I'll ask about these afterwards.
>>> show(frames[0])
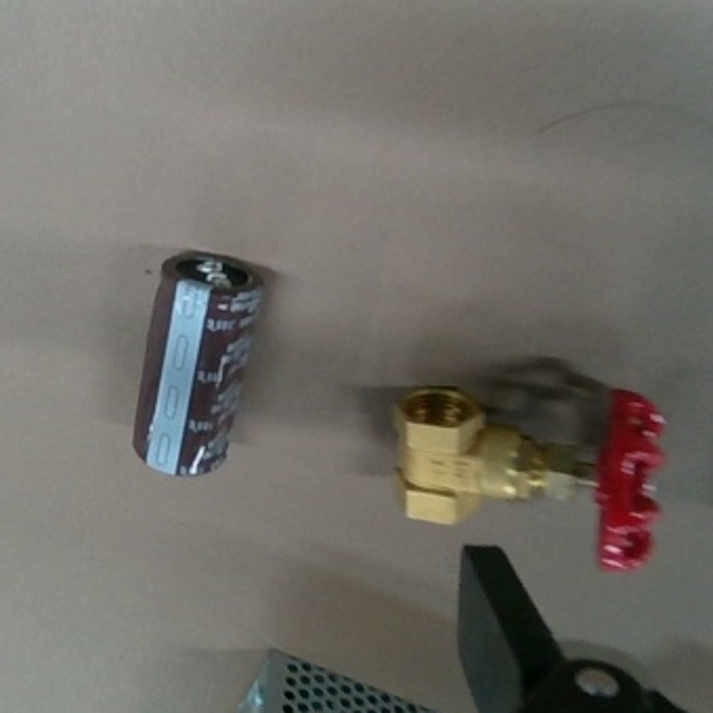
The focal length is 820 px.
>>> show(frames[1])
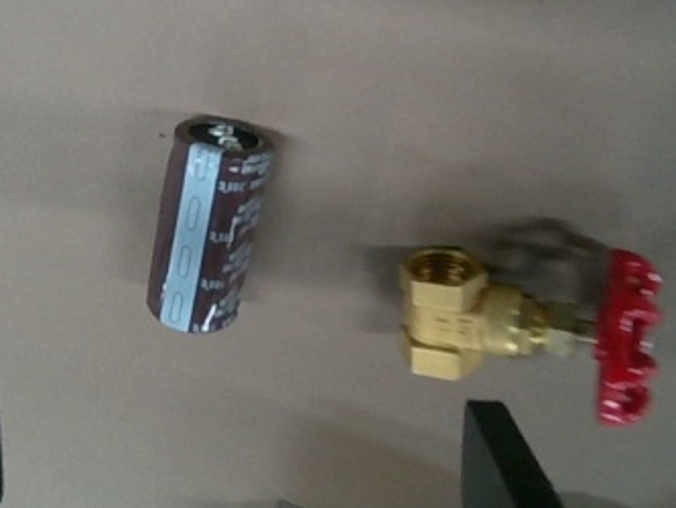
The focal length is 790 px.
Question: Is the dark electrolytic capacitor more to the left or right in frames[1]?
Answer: left

